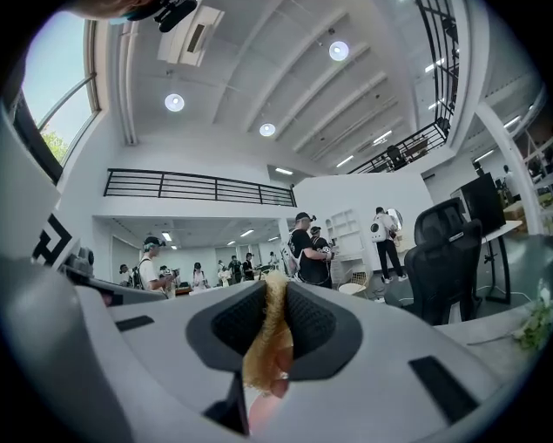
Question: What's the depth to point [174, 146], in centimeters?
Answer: About 294.3 centimeters.

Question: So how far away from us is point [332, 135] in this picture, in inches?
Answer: About 191.5 inches.

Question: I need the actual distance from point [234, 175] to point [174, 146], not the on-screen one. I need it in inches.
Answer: About 82.0 inches.

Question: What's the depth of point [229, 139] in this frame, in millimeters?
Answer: About 4086 millimeters.

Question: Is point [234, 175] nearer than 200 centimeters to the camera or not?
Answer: No.

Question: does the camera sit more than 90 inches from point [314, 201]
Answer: Yes.

